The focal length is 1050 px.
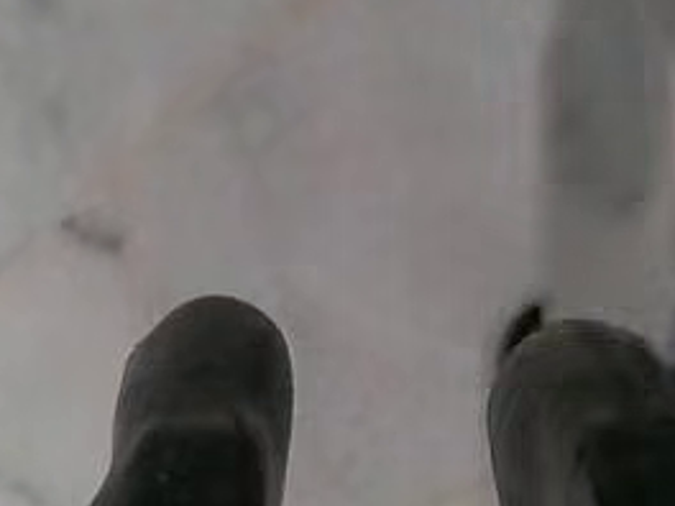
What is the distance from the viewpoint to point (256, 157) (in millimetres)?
520

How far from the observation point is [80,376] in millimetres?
512

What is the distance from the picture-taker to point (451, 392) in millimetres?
503

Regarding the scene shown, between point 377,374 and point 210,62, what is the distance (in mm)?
176

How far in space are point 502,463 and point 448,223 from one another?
0.420 meters

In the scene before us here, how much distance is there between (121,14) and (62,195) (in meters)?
0.096

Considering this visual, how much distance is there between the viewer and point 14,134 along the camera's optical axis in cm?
52.6

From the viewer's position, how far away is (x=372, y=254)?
20.17 inches

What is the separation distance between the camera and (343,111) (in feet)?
1.706

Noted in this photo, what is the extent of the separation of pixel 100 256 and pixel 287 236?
0.094 meters

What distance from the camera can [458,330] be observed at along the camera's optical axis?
506mm

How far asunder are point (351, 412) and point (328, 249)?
81 mm

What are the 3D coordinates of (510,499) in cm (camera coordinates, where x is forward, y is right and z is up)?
(9.4, 1.6, -2.3)

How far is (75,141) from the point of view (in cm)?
52.4

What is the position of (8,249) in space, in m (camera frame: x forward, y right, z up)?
(0.520, -0.164, 0.001)

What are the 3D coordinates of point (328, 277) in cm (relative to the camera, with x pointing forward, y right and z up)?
(51.2, -0.4, -1.3)

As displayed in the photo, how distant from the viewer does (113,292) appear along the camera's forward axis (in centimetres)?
51.6

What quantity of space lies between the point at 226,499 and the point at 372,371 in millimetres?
442
